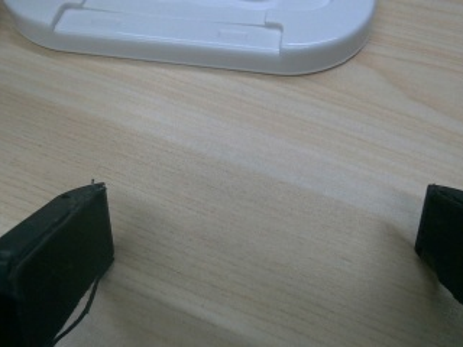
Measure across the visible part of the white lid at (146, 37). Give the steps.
Real span: about 14.5 cm
Edges: (28, 37), (366, 37)
Apparent span = 366 - 28 = 338 px
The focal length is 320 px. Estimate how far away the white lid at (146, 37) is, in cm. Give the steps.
Depth = focal length * real span / apparent span = 320 * 14.5 / 338 = 13.7 cm
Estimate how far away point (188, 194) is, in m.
0.106
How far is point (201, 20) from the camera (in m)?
0.131
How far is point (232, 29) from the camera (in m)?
0.128
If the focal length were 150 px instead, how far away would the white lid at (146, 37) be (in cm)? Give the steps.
Depth = focal length * real span / apparent span = 150 * 14.5 / 338 = 6.4 cm
